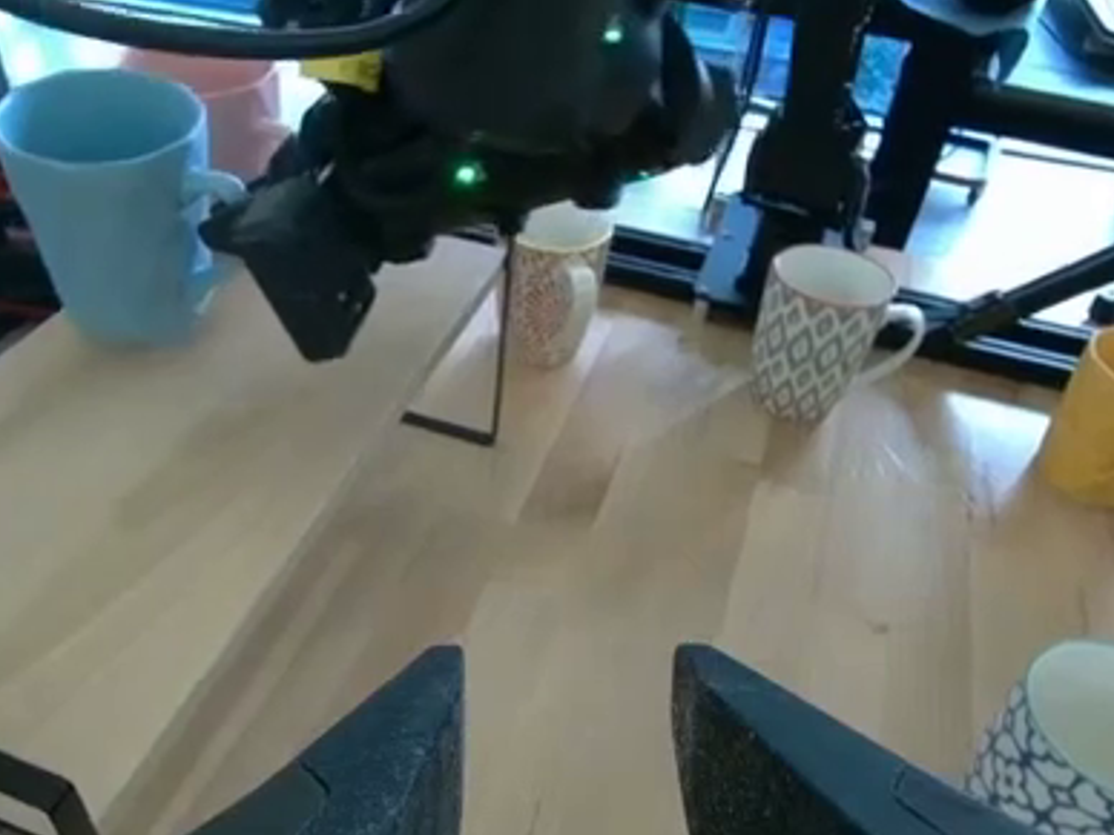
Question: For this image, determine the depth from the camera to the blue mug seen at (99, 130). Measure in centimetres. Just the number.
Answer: 43.8

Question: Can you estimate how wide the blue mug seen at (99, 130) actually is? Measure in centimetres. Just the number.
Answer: 8.3

